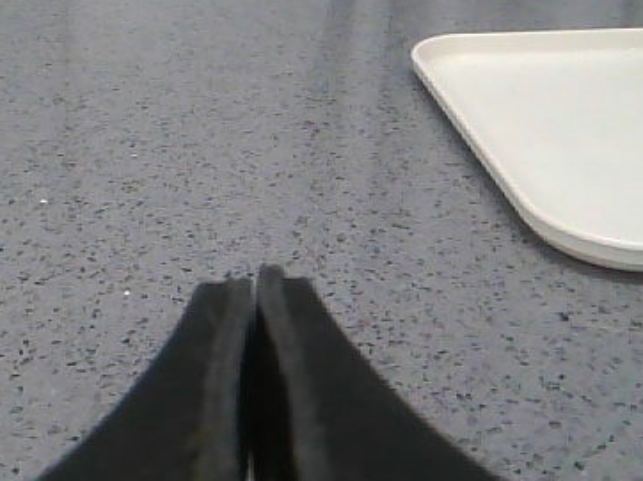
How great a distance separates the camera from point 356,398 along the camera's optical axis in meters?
0.088

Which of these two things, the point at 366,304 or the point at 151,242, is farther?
the point at 151,242

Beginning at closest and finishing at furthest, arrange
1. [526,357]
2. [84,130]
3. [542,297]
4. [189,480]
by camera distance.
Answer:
[189,480]
[526,357]
[542,297]
[84,130]

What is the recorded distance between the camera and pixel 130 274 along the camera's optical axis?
0.277 meters

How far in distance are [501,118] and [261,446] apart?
1.038ft

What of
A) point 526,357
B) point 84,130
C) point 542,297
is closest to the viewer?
point 526,357

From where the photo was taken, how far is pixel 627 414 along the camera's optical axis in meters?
0.234

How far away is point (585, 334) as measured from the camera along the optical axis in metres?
0.262

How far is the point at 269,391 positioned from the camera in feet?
0.330

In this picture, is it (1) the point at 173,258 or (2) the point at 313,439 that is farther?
(1) the point at 173,258

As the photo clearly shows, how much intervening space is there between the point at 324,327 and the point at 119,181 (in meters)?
0.243

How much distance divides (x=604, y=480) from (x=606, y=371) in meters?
0.040

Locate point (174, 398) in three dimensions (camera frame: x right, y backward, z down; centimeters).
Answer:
(-1.4, -8.7, 1.5)

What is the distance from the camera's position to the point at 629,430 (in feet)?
0.754

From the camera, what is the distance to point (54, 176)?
13.11 inches

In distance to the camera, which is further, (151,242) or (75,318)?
(151,242)

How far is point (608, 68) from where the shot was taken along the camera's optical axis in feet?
1.494

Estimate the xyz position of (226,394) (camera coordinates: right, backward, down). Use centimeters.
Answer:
(-1.0, -8.9, 1.5)

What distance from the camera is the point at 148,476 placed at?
0.072 m

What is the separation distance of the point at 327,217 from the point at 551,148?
0.113 metres

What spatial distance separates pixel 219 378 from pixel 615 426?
16.4 centimetres

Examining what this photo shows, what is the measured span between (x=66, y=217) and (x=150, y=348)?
8.3 cm

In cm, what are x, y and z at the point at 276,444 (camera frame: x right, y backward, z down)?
(-0.5, -9.3, 2.1)
